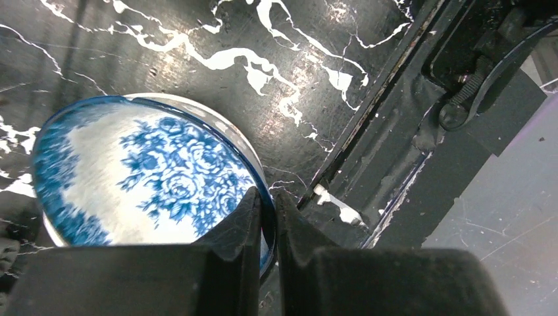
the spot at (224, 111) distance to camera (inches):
8.1
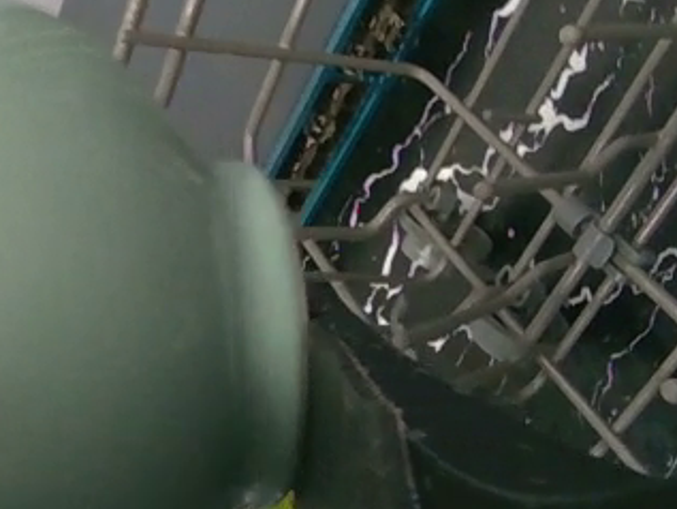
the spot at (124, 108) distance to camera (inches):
4.4
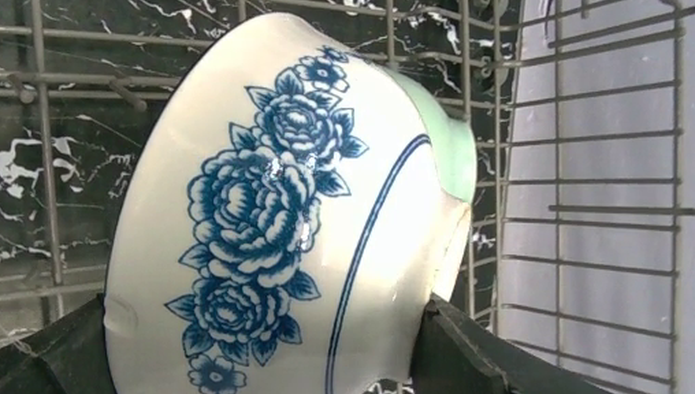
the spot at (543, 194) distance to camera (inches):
18.2
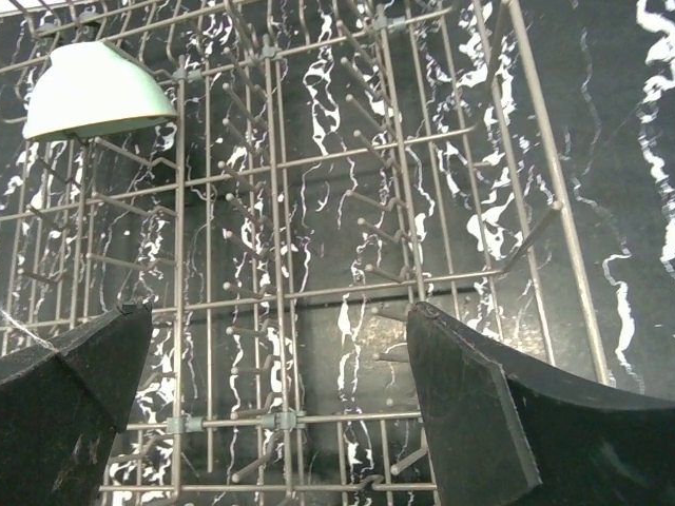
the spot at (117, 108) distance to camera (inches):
12.6
